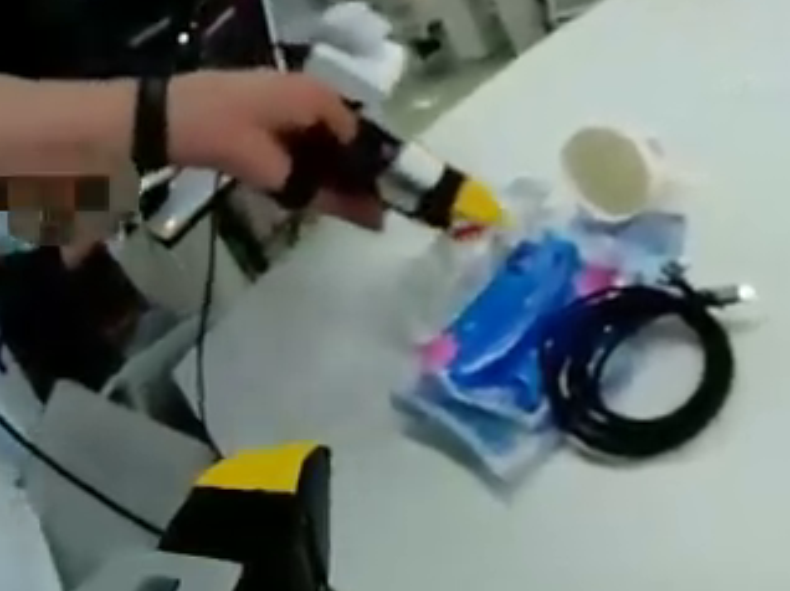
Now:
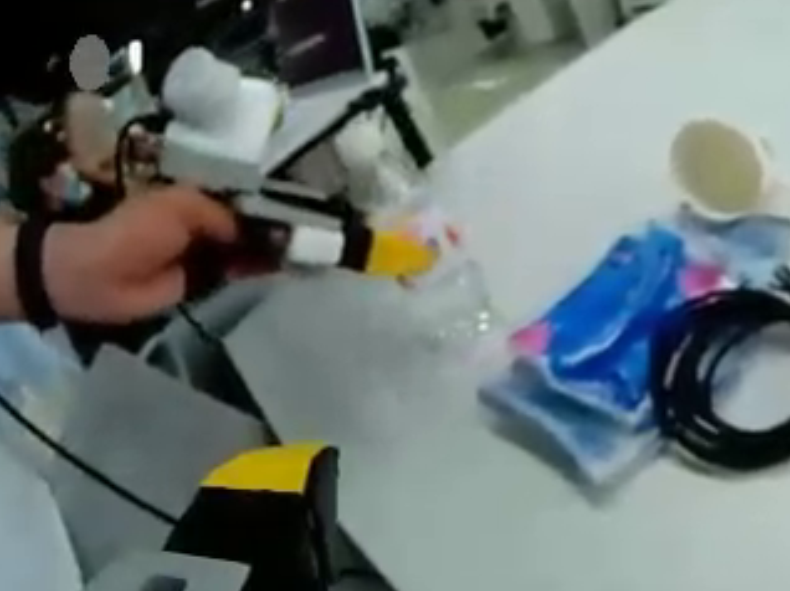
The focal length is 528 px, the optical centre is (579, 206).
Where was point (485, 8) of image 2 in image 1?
[418, 27]
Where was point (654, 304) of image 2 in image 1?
[553, 307]
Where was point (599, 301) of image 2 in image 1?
[500, 308]
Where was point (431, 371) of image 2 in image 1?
[350, 384]
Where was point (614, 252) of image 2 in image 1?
[515, 259]
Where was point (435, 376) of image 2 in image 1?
[354, 388]
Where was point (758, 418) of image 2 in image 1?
[649, 408]
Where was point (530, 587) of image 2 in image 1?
[446, 579]
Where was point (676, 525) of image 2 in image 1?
[575, 514]
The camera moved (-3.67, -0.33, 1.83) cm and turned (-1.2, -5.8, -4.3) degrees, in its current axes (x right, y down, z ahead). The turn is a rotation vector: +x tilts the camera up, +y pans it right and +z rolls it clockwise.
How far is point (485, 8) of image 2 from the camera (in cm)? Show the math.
Same point in image 1: (418, 27)
Lens distortion: too large to triangulate
Depth ≈ 420.4 cm
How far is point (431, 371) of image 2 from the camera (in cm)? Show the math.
Same point in image 1: (350, 384)
Lens distortion: too large to triangulate
Depth ≈ 37.2 cm
